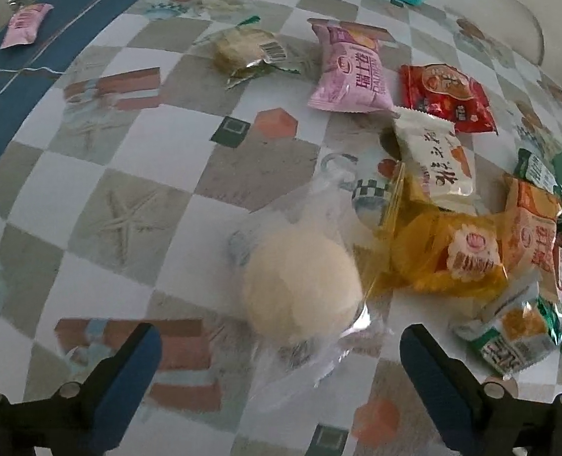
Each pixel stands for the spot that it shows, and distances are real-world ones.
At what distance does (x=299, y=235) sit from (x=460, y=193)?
0.400 feet

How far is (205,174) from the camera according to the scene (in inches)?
7.23

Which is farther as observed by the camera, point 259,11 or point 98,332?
point 259,11

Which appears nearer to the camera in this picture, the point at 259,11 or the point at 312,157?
the point at 312,157

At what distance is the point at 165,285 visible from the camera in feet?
0.512

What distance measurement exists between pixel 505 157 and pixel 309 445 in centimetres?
29.2

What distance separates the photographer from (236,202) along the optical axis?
0.179m

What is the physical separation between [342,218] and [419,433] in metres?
0.144

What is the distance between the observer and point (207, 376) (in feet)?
0.464

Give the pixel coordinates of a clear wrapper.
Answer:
(303, 286)

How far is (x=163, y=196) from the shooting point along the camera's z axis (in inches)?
6.88

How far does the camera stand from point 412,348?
0.096m

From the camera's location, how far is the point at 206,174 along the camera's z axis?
184 millimetres

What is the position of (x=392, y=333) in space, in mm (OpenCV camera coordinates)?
(65, 61, 162)

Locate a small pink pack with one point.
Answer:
(27, 23)

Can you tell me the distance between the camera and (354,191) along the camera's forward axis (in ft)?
0.631

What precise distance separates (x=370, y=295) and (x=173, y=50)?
0.818 feet

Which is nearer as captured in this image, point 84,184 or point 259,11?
point 84,184

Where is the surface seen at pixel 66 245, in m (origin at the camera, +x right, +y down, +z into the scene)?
(-0.133, 0.009, 0.155)
